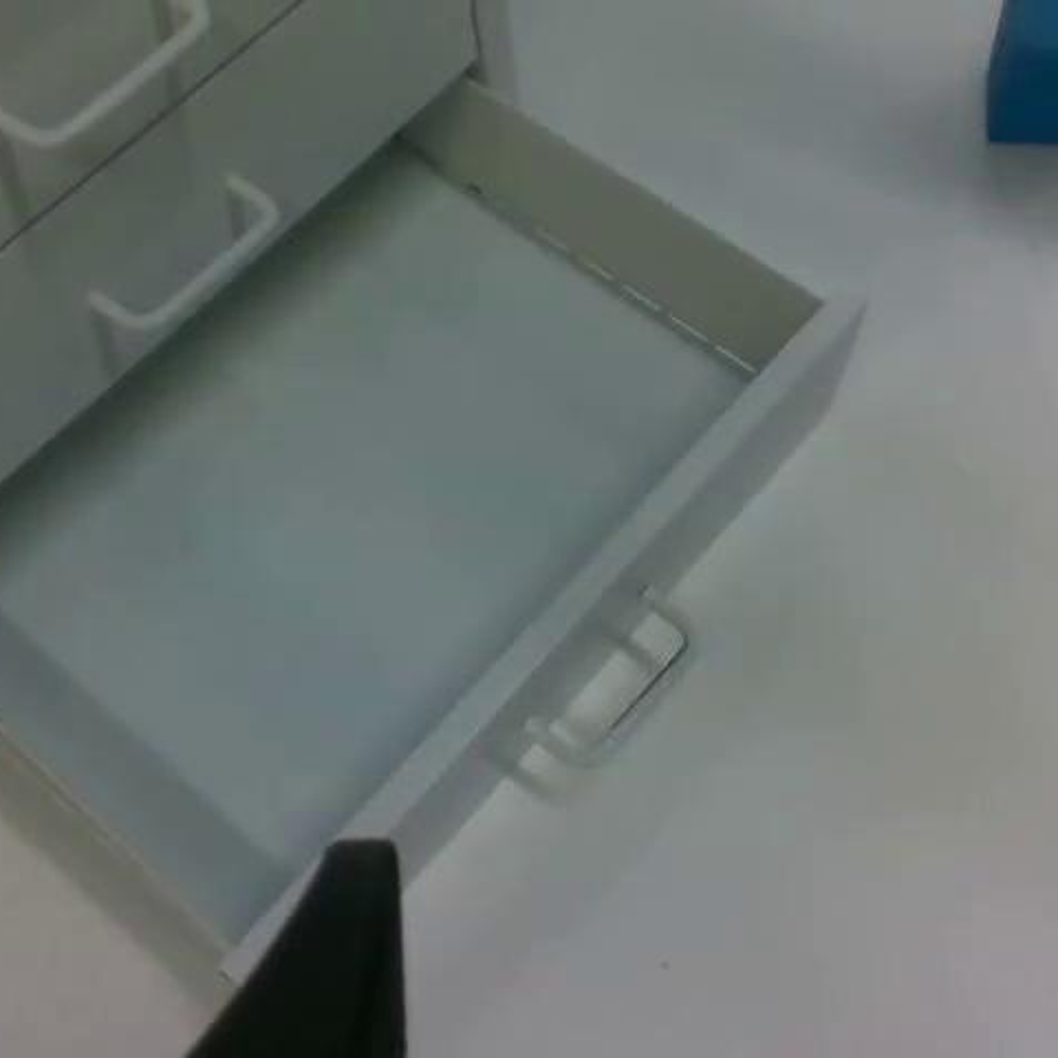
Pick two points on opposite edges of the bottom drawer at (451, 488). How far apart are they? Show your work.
Actual size ≈ 32.2 cm
Edges: (87, 809), (729, 244)
Apparent size = √((729 − 87)² + (809 − 244)²) = 855 px
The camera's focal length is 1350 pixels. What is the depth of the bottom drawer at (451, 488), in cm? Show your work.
Distance from the camera = focal length × actual size / apparent size = 1350 × 32.2 / 855 = 50.8 cm
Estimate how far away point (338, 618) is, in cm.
52.4
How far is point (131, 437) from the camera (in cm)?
55.8
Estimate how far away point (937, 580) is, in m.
0.50
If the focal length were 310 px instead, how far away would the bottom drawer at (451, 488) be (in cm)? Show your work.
Distance from the camera = focal length × actual size / apparent size = 310 × 32.2 / 855 = 11.7 cm
